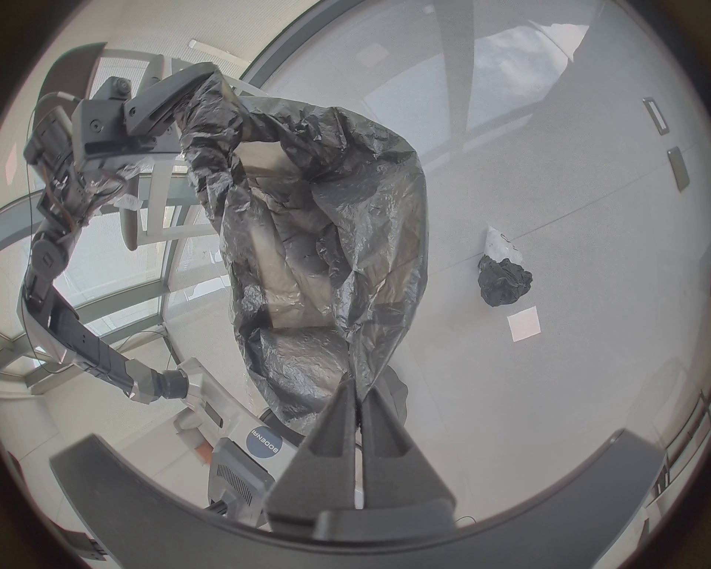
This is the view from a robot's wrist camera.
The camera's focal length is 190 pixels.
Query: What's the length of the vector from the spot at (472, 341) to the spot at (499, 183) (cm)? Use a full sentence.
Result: A string stretched from the spot at (472, 341) to the spot at (499, 183) would measure 38.3 centimeters.
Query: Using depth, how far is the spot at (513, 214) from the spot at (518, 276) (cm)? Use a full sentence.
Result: The spot at (513, 214) and the spot at (518, 276) sit about 19.2 centimeters from each other.
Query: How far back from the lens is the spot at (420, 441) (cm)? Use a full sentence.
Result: The distance from the camera to the spot at (420, 441) comes out to 60.8 centimeters.
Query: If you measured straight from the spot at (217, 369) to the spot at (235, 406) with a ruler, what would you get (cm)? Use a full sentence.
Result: The direct distance between the spot at (217, 369) and the spot at (235, 406) works out to 130.1 centimeters.
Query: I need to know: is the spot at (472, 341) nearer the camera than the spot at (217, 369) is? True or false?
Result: true
